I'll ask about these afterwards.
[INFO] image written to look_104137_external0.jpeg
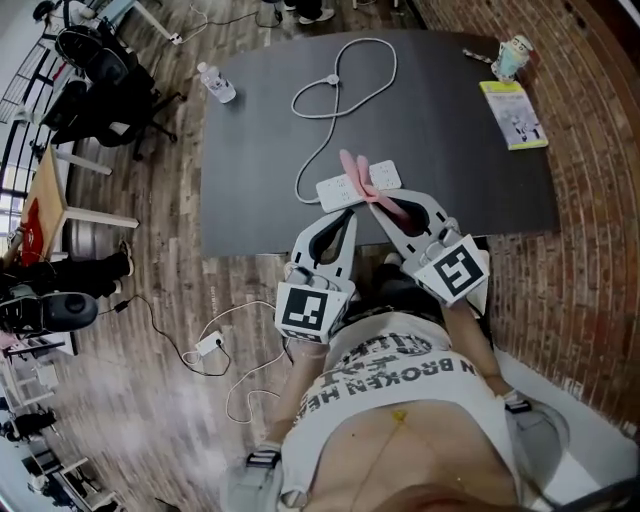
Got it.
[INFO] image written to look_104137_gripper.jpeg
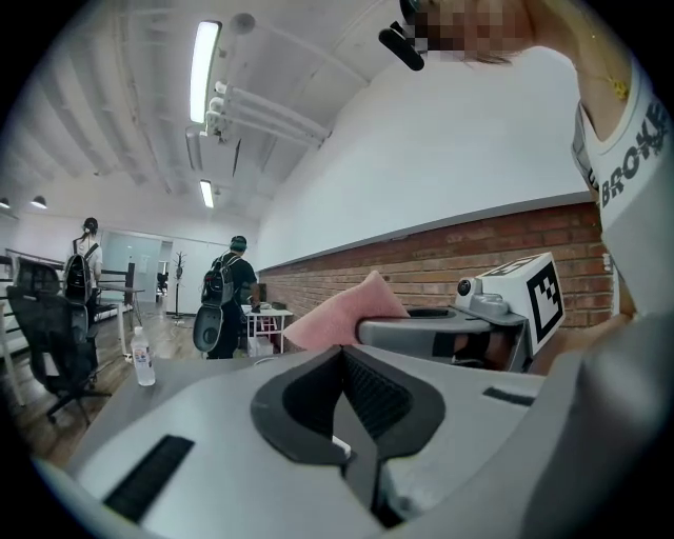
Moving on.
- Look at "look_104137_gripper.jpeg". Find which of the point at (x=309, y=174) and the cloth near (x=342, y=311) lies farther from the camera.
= point at (x=309, y=174)
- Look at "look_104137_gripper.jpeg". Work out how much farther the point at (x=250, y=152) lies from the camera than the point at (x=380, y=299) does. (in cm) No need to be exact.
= 209
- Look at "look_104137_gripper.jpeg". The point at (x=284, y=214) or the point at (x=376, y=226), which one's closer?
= point at (x=376, y=226)
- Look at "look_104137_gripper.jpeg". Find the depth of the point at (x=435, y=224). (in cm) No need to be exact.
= 65
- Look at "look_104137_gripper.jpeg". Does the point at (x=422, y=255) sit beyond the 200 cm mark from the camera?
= no
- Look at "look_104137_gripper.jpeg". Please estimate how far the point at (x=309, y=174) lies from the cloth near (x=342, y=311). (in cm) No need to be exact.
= 222
